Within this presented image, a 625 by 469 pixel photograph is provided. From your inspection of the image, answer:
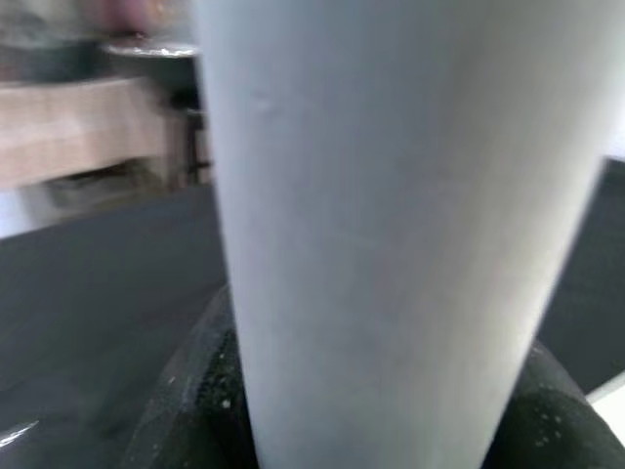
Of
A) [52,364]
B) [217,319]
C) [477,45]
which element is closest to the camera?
[477,45]

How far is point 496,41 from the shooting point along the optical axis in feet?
0.137

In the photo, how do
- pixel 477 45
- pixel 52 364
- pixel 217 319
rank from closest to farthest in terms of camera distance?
pixel 477 45 < pixel 217 319 < pixel 52 364

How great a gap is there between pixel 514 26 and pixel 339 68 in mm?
19

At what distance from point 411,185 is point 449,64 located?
1.4cm

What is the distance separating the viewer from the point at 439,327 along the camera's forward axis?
57 mm

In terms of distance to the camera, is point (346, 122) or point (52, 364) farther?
point (52, 364)

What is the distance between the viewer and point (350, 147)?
48 millimetres

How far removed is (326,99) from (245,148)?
1.4 centimetres

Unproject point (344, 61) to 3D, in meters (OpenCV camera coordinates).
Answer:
(0.004, -0.019, 0.044)

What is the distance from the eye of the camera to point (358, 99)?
1.79 inches

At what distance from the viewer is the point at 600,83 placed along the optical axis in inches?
1.84

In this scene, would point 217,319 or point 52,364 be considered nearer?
point 217,319

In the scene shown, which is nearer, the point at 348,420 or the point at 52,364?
the point at 348,420

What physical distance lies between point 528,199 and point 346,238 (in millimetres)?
24

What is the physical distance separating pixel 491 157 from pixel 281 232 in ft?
0.094

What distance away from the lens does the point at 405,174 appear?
0.048 metres

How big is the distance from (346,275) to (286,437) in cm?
2.7

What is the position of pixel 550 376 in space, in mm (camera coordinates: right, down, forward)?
(38, 23, 63)

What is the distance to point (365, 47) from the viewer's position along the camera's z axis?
0.142 feet

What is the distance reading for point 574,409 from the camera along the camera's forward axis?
6.0 cm

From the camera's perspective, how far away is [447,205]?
0.163 feet

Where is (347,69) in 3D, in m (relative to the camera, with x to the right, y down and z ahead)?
(0.004, -0.018, 0.044)
